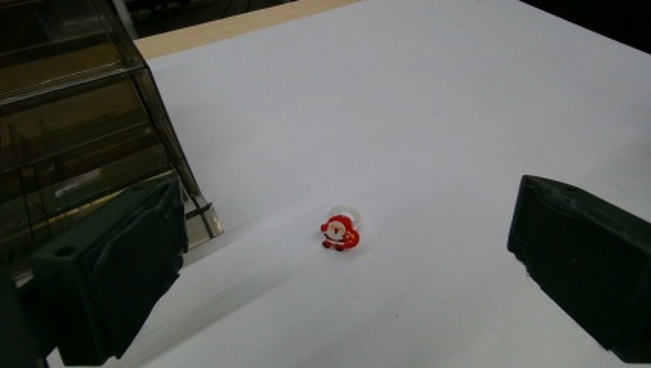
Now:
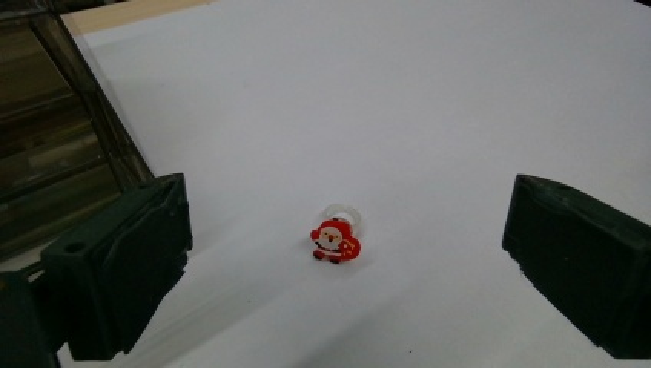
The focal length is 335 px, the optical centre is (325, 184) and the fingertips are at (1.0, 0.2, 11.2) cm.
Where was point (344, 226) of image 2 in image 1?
[347, 221]
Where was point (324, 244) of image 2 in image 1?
[331, 235]
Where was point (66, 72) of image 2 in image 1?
[147, 105]
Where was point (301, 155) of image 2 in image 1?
[313, 166]
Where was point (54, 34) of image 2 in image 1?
[145, 81]
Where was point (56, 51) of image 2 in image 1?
[143, 91]
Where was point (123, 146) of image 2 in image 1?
[176, 158]
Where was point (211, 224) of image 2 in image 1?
[240, 221]
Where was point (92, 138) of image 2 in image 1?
[158, 152]
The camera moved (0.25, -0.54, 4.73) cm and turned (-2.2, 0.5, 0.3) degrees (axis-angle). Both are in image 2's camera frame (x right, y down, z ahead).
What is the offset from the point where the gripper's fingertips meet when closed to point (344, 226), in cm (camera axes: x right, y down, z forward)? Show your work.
Same point in image 1: (347, 221)
Lens distortion: small
With the camera's turn undone = (347, 221) rotated by (2.2, -0.5, -0.3) degrees = (344, 208)
Parallax in y = 208 - 226 = -18 px
Pixels from centre = 208 - 184 = 24 px
Depth = (focal length × move down - pixels from centre × move ahead) / parallax = (335 × (-0.54) - 24 × 4.73) / (-18) = (-180.9 - 113.52) / (-18) = -294.42 / (-18) = 16.4 cm
Right of the camera = (x - centre x) × depth / focal length = (344 - 325) × 16.4 / 335 = 0.9 cm
Down from the camera = (y - centre y) × depth / focal length = (226 - 184) × 16.4 / 335 = 2.1 cm
Offset = (right, down, depth) - fingertips = (0.9, 2.1, 16.4) - (1.0, 0.2, 11.2) = (-0.1, 1.9, 5.2) cm
Between the fingers? no
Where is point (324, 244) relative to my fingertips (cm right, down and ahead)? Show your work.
Same point in image 1: (331, 235)
Lens distortion: small
With the camera's turn undone = (331, 235) rotated by (2.2, -0.5, -0.3) degrees = (328, 222)
Parallax in y = 222 - 244 = -22 px
Pixels from centre = 222 - 184 = 38 px
Depth = (focal length × move down - pixels from centre × move ahead) / parallax = (335 × (-0.54) - 38 × 4.73) / (-22) = (-180.9 - 179.74) / (-22) = -360.64 / (-22) = 16.4 cm
Right of the camera = (x - centre x) × depth / focal length = (324 - 325) × 16.4 / 335 = 0.0 cm
Down from the camera = (y - centre y) × depth / focal length = (244 - 184) × 16.4 / 335 = 2.9 cm
Offset = (right, down, depth) - fingertips = (0.0, 2.9, 16.4) - (1.0, 0.2, 11.2) = (-1.0, 2.7, 5.2) cm
Between the fingers? no
